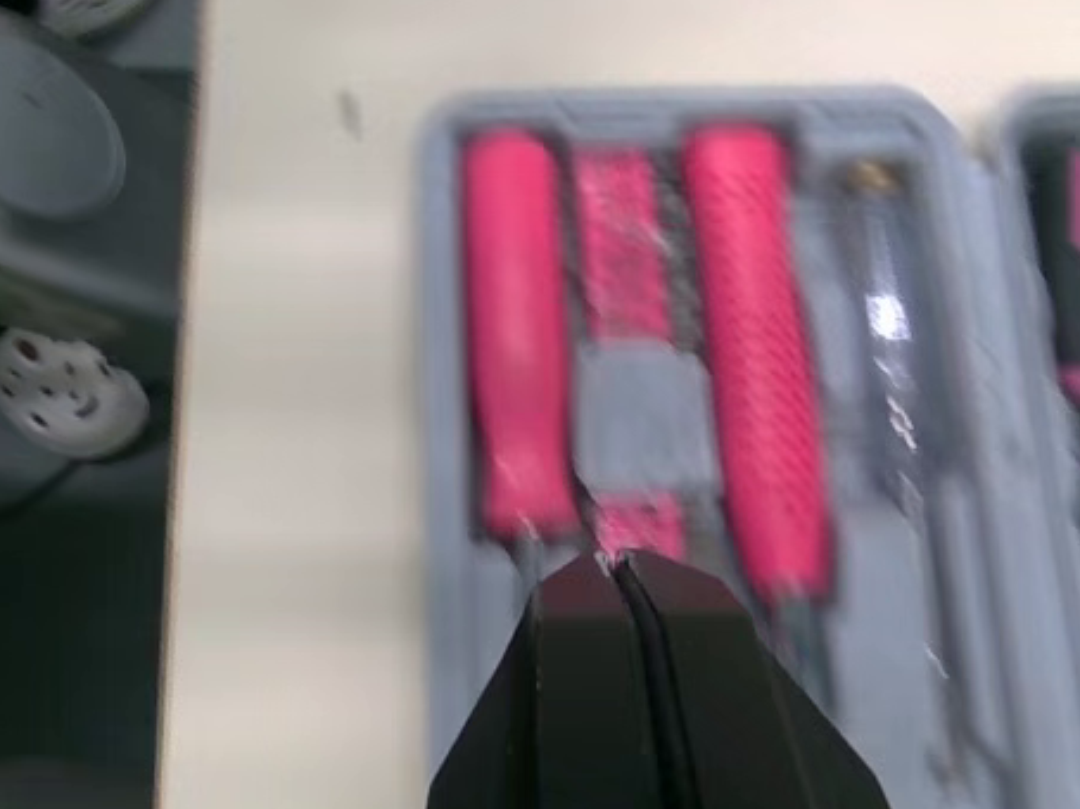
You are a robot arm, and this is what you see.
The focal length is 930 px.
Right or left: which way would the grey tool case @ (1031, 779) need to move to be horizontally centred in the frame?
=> Left.
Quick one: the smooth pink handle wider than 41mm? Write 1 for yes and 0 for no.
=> 0
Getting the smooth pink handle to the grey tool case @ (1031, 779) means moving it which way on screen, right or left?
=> Right.
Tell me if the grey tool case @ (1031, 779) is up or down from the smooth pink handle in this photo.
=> Down.
